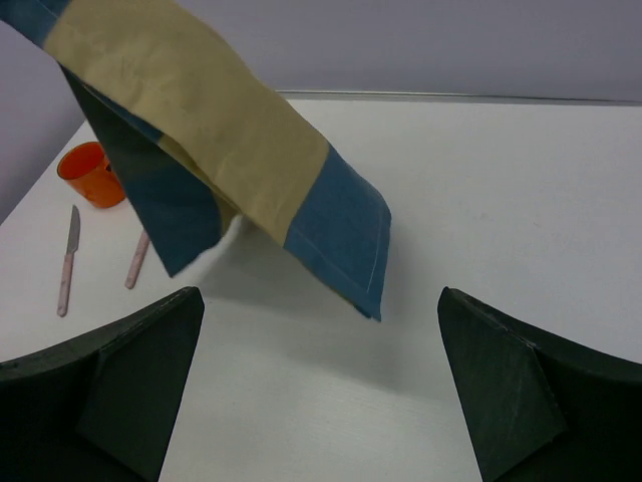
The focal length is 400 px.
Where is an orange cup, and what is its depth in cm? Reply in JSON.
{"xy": [90, 173], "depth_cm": 63.6}
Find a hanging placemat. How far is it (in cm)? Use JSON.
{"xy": [221, 151], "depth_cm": 27.1}
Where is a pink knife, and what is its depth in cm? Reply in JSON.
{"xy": [67, 258], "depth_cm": 65.2}
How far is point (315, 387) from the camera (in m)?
0.456
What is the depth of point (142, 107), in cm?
25.1
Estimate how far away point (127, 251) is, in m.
0.635
